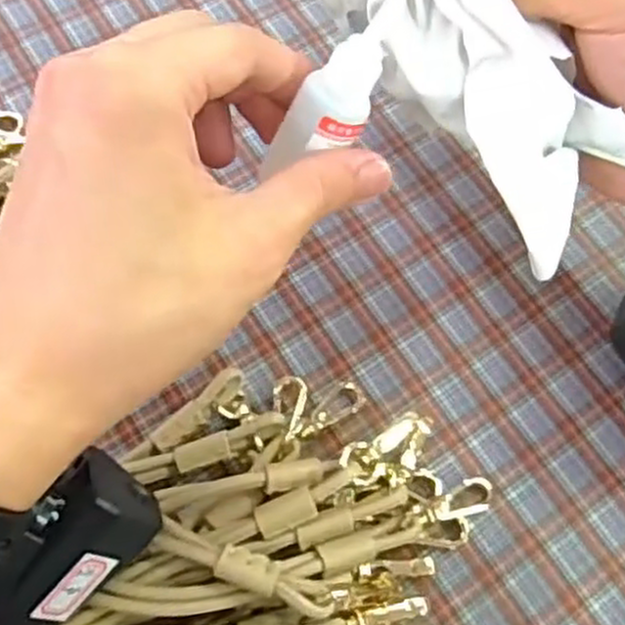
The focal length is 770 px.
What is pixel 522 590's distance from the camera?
28.9cm

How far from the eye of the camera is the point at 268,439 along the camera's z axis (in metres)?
0.289

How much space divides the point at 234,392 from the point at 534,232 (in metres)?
0.127

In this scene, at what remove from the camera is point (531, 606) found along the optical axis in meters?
0.286

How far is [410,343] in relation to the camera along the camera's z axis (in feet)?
1.043

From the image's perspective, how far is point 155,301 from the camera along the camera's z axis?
205mm

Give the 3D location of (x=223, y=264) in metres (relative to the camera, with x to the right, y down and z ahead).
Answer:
(-0.024, -0.014, 0.215)

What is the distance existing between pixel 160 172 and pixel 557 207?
0.141 metres

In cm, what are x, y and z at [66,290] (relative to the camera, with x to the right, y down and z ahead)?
(-6.2, -0.7, 19.9)

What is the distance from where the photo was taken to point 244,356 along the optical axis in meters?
0.314

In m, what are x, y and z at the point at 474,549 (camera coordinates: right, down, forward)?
(0.061, 0.087, 0.293)

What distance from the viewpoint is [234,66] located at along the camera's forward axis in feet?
0.736

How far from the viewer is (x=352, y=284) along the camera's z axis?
326mm

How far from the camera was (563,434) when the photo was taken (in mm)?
307
